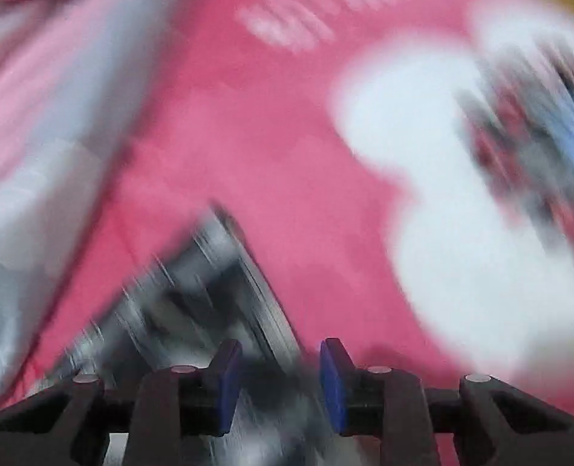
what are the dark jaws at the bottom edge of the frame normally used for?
gripping and holding objects
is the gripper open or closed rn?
looks open, at least slightly
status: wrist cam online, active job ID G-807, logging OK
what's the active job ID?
The active job ID is G-807.
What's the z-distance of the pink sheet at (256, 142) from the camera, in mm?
281
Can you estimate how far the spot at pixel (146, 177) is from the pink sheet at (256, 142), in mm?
91
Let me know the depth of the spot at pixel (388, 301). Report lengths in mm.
202
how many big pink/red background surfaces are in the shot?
There is one big pink-red surface.
